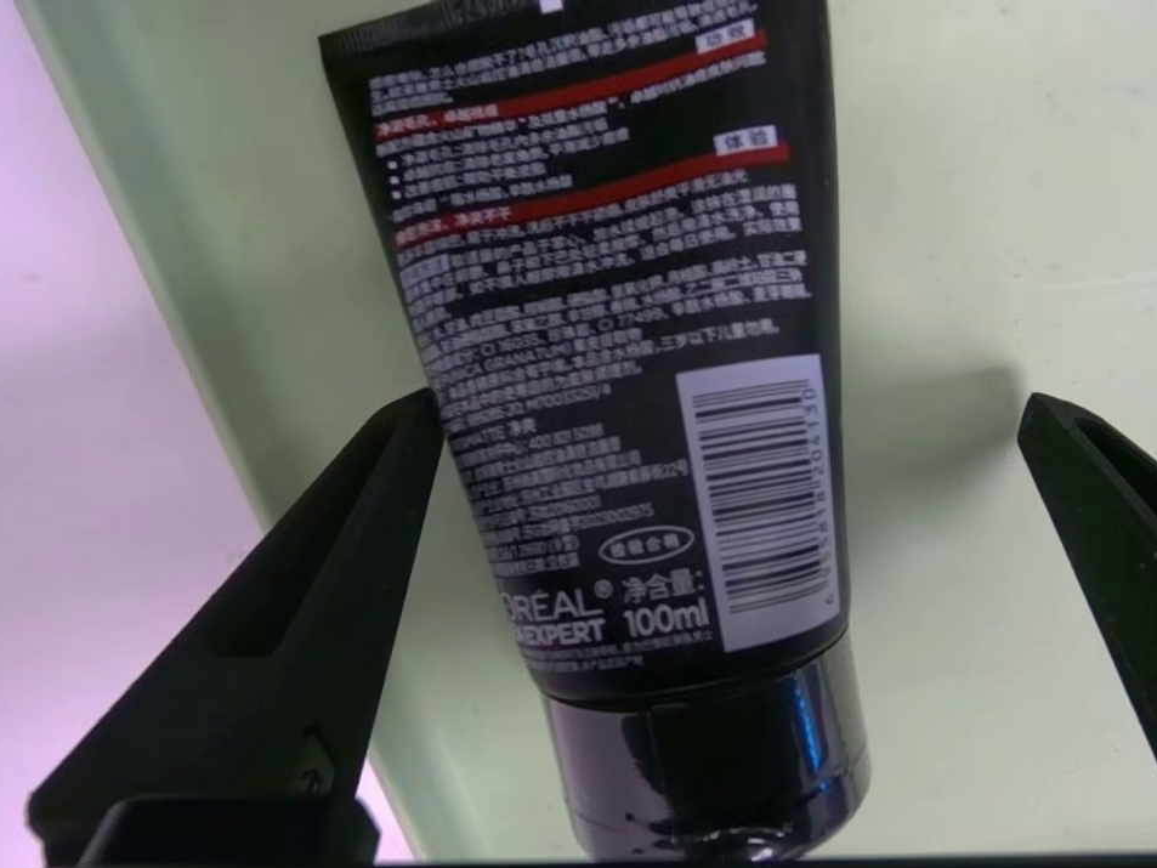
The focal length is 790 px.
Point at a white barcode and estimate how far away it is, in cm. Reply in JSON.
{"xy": [756, 435], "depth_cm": 10.2}
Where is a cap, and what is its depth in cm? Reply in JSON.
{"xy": [714, 775], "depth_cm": 10.2}
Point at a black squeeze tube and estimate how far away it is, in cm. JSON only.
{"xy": [590, 135], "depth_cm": 11.2}
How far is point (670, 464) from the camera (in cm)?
10.1
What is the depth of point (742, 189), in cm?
10.6
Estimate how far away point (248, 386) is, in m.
0.141
